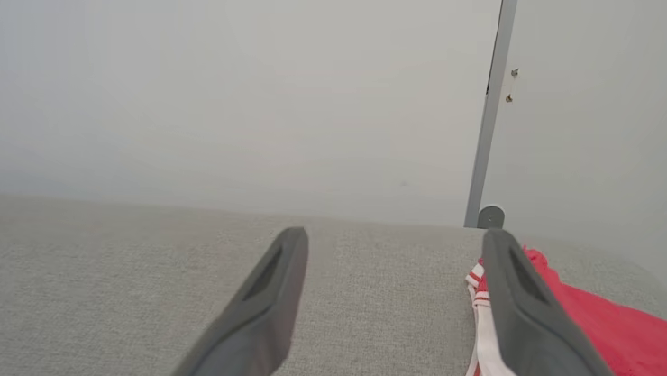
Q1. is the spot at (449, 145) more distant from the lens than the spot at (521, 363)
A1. Yes.

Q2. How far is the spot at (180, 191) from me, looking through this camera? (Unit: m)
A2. 0.710 m.

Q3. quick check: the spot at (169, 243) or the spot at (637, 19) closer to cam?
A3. The spot at (169, 243).

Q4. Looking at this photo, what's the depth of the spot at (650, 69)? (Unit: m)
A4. 0.599 m.

